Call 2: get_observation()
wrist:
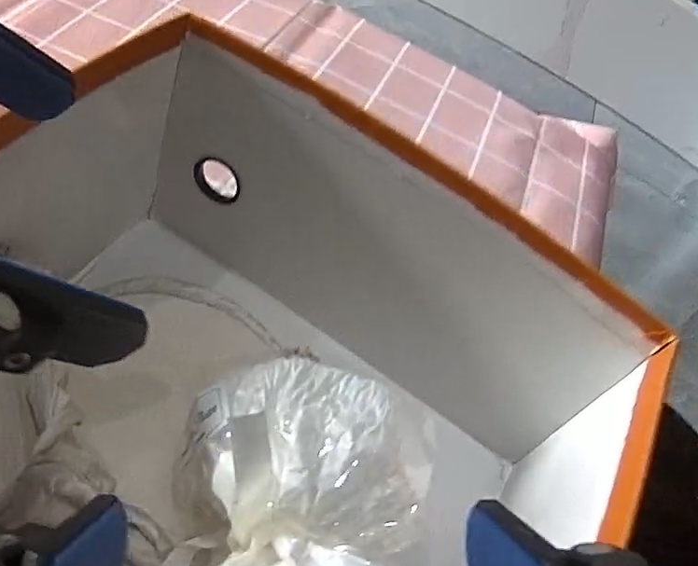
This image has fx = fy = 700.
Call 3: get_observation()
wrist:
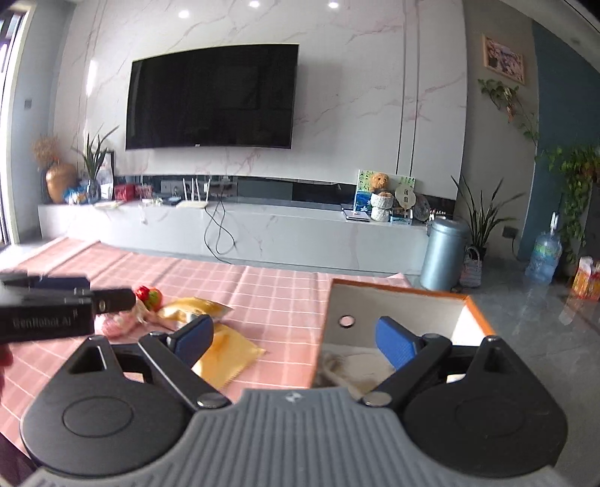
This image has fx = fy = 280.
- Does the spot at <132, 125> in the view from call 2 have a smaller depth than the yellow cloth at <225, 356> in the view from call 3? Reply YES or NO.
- YES
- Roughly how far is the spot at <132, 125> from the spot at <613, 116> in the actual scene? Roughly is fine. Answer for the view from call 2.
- 137 cm
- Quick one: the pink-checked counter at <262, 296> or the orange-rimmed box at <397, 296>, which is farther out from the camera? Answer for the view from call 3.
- The pink-checked counter
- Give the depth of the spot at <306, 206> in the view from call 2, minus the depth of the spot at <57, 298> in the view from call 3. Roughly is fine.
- 16 cm
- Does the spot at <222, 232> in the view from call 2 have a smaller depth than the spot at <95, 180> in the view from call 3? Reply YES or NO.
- YES
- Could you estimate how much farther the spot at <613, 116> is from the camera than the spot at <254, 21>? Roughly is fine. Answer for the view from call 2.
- 97 cm
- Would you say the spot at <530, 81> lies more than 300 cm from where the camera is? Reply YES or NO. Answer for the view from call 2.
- NO
